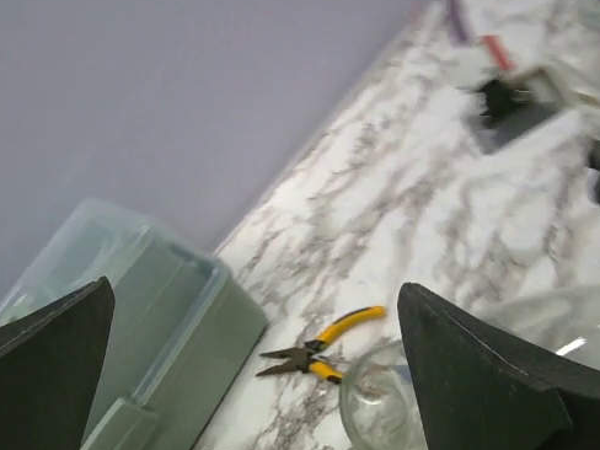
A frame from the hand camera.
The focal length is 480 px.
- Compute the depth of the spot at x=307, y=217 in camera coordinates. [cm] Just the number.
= 67.3
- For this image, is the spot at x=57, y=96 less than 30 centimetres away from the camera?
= no
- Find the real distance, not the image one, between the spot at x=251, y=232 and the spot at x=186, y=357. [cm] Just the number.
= 26.5
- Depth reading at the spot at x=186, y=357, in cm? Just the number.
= 49.2
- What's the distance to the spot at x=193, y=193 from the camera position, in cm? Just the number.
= 70.1
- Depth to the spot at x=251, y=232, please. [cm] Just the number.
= 72.1
